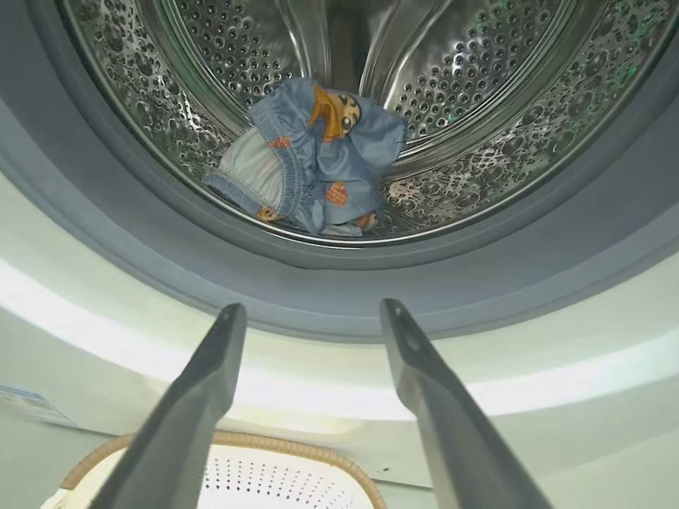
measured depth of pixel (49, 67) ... 6 inches
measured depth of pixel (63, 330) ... 8 inches
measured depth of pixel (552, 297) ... 7 inches
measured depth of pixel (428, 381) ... 3 inches
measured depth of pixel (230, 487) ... 14 inches
